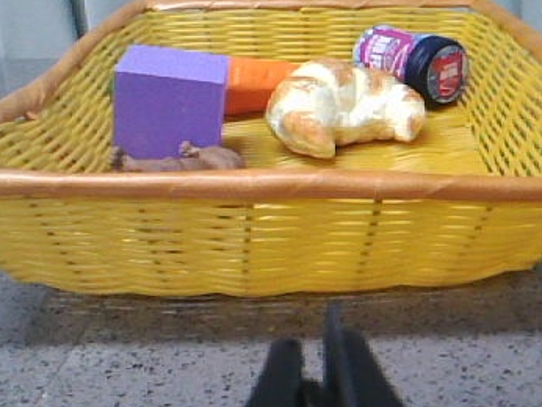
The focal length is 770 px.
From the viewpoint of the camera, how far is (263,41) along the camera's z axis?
2.008 feet

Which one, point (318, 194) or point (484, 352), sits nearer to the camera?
point (318, 194)

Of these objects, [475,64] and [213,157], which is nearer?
[213,157]

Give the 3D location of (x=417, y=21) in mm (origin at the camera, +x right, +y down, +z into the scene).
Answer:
(116, -145, 604)

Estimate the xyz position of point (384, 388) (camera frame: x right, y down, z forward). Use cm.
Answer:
(1.4, 2.3, 9.4)

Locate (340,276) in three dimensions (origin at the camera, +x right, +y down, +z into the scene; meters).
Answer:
(0.027, 0.028, 0.299)

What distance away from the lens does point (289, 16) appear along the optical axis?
1.994ft

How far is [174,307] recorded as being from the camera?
0.328 metres

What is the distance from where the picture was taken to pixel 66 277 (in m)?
0.307

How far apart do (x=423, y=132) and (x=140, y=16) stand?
0.240m

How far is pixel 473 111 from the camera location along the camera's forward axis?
51.2 cm

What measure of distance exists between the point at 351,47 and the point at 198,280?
357 mm

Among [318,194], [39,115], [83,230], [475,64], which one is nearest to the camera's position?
[318,194]

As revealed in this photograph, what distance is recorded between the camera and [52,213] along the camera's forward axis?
0.908ft

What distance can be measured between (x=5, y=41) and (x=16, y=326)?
54.0cm

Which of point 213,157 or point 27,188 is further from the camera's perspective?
point 213,157

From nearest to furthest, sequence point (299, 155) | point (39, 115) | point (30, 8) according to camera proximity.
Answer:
point (39, 115) < point (299, 155) < point (30, 8)

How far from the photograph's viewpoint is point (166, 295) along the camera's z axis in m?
0.313

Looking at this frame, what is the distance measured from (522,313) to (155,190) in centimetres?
15.6

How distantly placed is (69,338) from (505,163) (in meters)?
0.245

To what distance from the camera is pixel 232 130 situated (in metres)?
0.521

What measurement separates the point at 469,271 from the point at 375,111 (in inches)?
7.50

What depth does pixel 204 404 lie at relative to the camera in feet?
0.885
